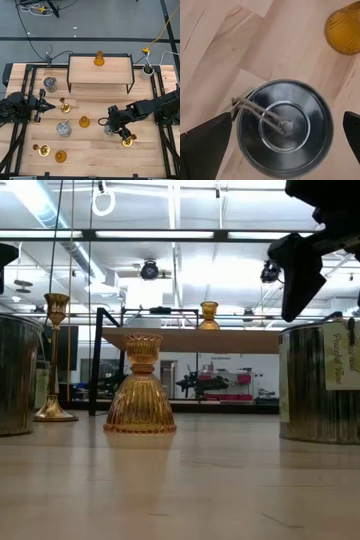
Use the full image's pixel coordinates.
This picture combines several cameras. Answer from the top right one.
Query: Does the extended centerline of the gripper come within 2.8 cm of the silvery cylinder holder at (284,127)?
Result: yes
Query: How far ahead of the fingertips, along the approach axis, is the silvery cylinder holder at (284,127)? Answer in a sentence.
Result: Projected onto the approach axis, the distance from the fingertips to the silvery cylinder holder at (284,127) comes to 1.2 cm.
